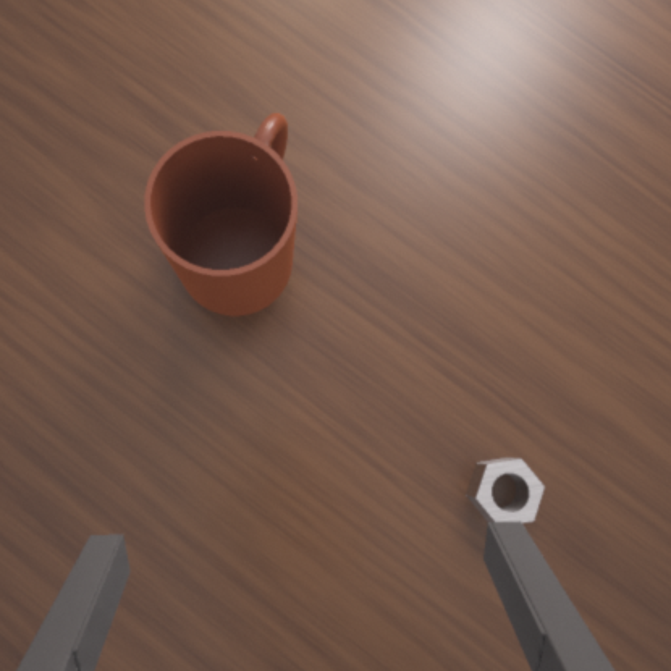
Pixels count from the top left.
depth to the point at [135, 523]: 13.7in.
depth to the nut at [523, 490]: 14.5in.
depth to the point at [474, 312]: 15.6in.
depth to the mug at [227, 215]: 15.2in.
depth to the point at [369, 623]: 13.9in.
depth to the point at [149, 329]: 14.6in.
